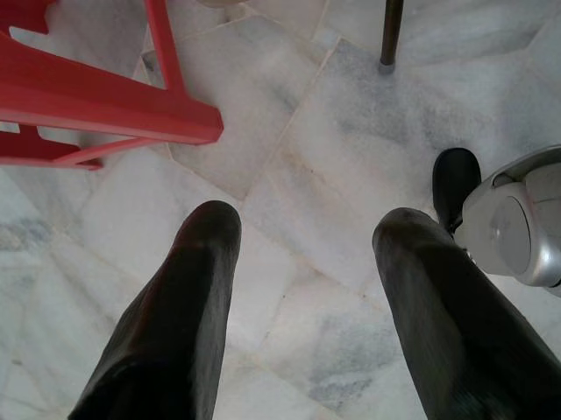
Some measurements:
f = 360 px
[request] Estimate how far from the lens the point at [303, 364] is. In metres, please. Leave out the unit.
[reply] 0.70
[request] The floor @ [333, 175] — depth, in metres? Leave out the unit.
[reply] 0.61
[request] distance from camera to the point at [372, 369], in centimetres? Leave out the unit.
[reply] 66
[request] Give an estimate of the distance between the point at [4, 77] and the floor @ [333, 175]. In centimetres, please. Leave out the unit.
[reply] 46
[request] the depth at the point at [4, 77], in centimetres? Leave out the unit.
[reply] 31
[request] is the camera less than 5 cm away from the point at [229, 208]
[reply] no
